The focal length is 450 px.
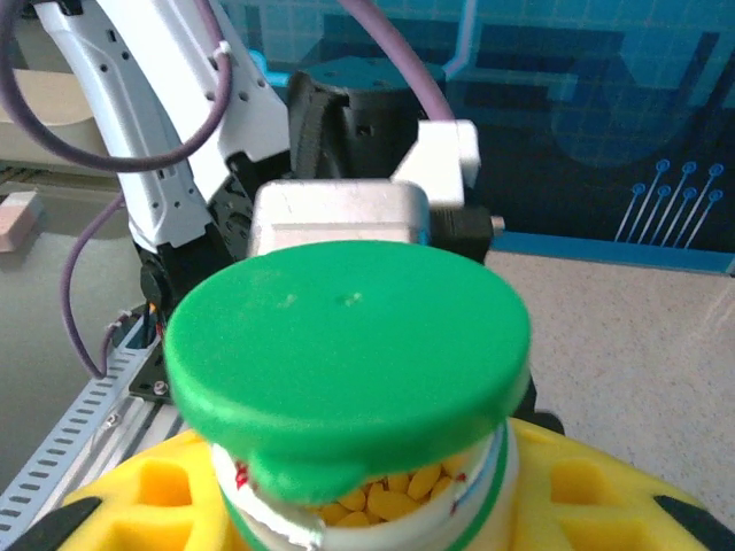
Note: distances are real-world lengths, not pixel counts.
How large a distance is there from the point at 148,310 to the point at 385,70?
443 mm

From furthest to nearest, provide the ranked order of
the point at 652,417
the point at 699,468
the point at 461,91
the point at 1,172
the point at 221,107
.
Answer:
the point at 1,172 → the point at 461,91 → the point at 652,417 → the point at 699,468 → the point at 221,107

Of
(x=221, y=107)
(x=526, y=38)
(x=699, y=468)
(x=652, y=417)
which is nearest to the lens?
(x=221, y=107)

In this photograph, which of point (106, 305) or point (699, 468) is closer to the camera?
point (699, 468)

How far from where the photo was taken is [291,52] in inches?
24.16

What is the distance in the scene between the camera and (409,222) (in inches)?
3.95

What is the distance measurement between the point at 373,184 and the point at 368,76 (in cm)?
9.4

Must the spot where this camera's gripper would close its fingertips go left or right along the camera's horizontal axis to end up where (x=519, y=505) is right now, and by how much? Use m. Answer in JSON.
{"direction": "right", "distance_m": 0.019}

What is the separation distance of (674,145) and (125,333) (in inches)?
30.19

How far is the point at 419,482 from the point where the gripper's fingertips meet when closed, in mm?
40

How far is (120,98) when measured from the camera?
1.103ft

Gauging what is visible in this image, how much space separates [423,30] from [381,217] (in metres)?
0.570

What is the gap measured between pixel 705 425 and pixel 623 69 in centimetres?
43.7

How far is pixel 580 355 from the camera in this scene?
0.527m

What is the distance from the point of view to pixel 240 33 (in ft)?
1.989

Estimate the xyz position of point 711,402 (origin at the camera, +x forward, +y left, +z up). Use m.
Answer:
(0.480, -0.369, -0.132)

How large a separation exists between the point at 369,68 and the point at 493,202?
56.6 centimetres

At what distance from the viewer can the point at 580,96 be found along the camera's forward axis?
60.1 cm

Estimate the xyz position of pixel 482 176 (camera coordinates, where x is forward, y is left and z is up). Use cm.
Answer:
(69.1, -17.5, 16.0)

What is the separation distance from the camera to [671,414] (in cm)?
46.5

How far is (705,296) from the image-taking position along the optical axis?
61.7 cm

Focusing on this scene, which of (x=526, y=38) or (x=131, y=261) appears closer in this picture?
(x=526, y=38)

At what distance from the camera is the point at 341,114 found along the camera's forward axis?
172 mm

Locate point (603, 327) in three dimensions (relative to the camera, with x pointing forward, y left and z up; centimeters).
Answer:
(56.4, -29.6, -6.0)

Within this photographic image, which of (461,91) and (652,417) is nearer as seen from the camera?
(652,417)

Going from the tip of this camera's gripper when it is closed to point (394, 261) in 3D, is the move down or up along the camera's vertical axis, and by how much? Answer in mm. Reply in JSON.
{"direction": "up", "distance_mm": 37}

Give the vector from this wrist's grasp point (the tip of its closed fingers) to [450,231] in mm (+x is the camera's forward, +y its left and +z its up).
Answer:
(17, -19, 47)
